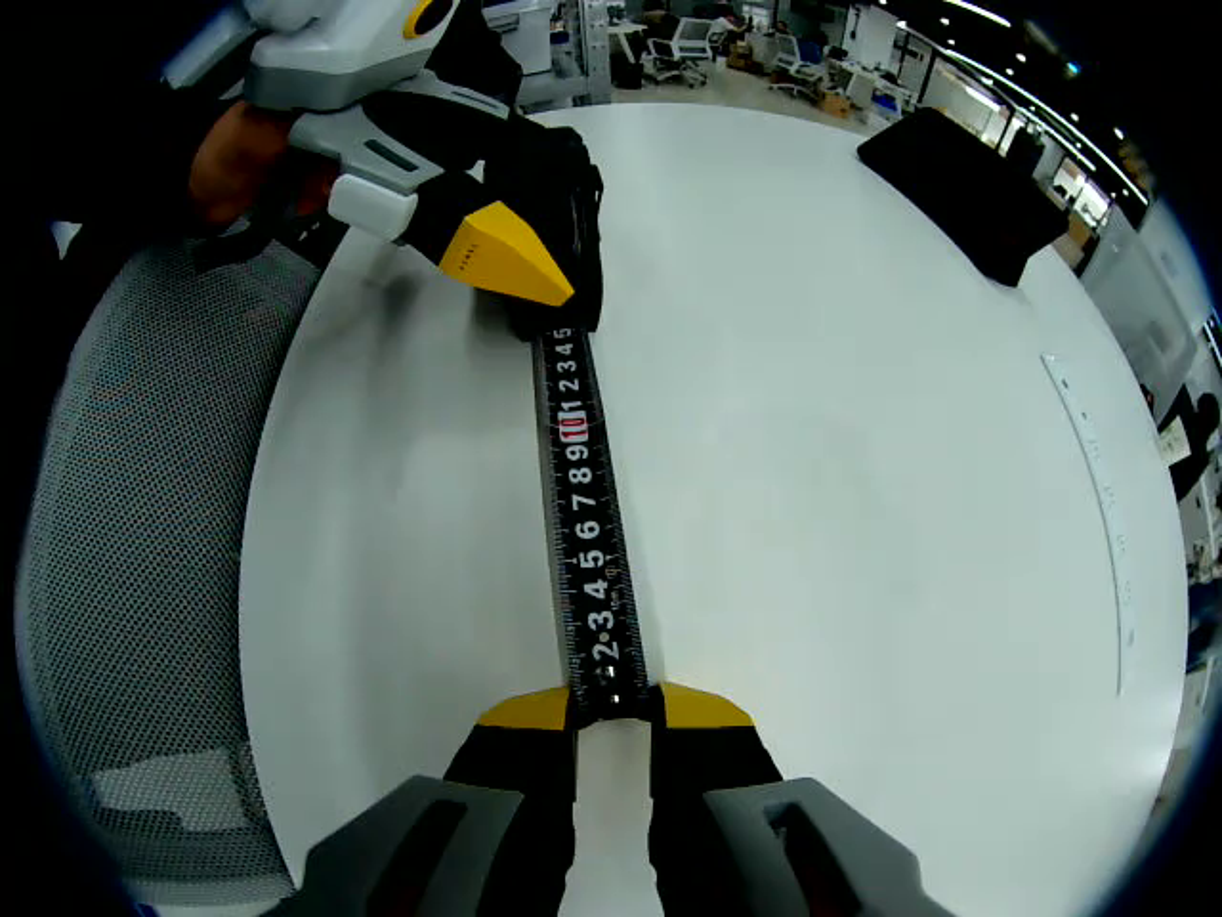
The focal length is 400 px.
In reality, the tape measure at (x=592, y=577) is 0.9 inches wide.
